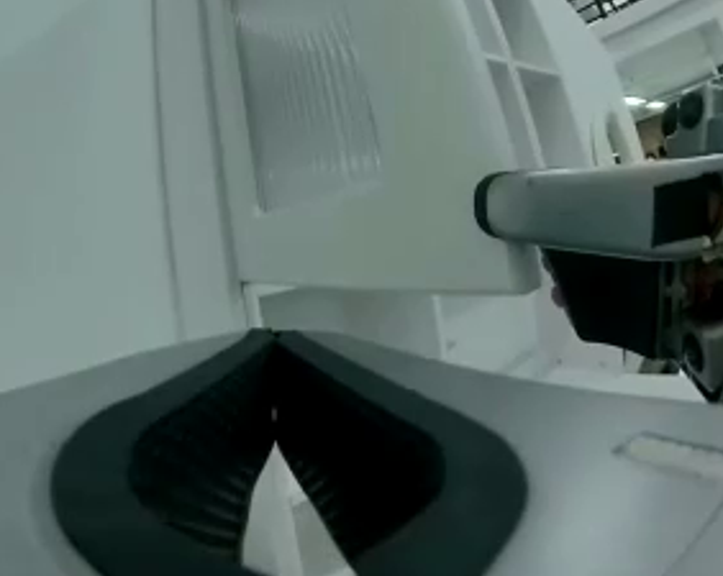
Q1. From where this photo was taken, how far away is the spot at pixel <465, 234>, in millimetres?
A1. 174 mm

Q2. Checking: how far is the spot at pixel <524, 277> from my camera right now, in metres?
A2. 0.165 m

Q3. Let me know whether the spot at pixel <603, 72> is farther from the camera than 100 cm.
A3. Yes

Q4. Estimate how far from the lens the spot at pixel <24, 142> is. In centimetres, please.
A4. 40.3 cm

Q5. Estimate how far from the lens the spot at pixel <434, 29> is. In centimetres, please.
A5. 14.5 cm

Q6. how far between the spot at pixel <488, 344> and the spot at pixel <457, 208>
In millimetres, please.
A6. 961 mm

